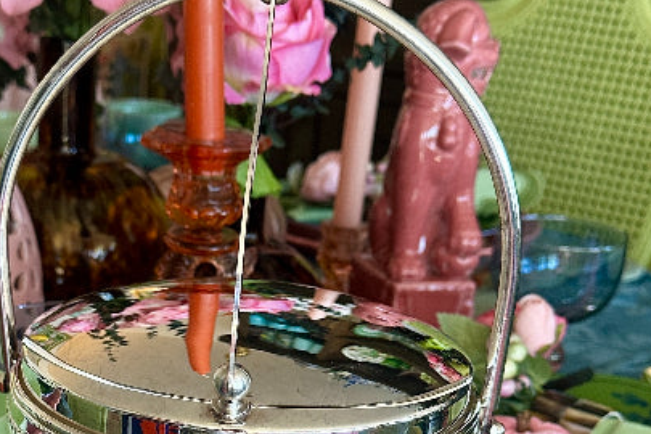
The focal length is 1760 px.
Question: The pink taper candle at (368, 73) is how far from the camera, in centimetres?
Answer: 103.7 cm

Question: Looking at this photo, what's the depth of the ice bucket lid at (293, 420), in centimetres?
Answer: 67.5 cm

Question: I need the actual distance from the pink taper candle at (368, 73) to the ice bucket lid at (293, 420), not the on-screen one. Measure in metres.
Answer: 0.420 m

